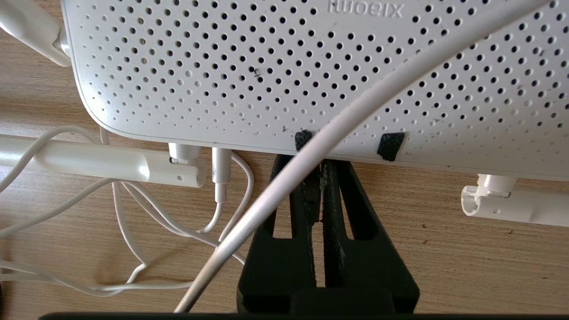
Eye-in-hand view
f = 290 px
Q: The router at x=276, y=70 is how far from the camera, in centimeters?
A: The camera sees the router at x=276, y=70 at a depth of 10.4 cm.
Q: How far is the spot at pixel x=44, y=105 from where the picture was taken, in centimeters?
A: The depth of the spot at pixel x=44, y=105 is 15.8 cm.
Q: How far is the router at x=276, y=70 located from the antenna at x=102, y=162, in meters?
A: The real-world distance between the router at x=276, y=70 and the antenna at x=102, y=162 is approximately 0.090 m.
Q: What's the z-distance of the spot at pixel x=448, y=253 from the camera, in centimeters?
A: Measured from the camera, the spot at pixel x=448, y=253 is 17.1 cm away.
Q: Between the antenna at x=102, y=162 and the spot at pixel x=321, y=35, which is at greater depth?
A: Of the antenna at x=102, y=162 and the spot at pixel x=321, y=35, the one with the larger depth is the antenna at x=102, y=162.
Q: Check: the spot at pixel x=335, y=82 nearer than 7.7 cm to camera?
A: Nope.
